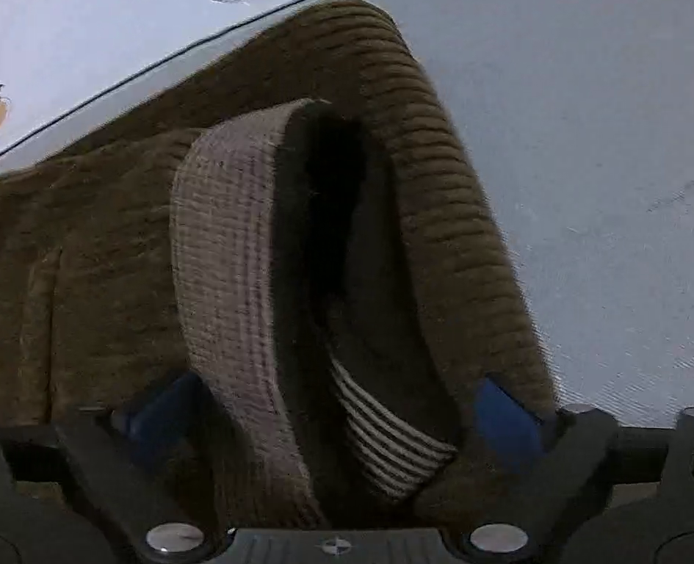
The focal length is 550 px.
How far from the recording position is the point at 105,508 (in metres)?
0.06

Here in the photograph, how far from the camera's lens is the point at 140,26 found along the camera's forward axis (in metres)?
0.33

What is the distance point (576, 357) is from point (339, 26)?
13.8 centimetres

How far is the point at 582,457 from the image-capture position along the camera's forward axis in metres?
0.08

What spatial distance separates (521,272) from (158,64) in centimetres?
24.7

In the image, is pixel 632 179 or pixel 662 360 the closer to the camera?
pixel 662 360

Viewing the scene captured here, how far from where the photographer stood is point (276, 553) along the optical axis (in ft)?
0.19

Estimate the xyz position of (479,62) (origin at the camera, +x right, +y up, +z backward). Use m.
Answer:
(0.064, 0.105, -0.244)

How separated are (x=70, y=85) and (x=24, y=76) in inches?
2.73

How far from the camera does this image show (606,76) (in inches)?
8.82

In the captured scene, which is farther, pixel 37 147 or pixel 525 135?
pixel 37 147

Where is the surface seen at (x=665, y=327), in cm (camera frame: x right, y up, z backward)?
(11.6, -1.8, -17.6)

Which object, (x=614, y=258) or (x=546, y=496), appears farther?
(x=614, y=258)

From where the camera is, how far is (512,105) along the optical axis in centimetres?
23.1

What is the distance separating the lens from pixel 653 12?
22.9 cm

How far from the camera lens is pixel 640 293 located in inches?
7.24
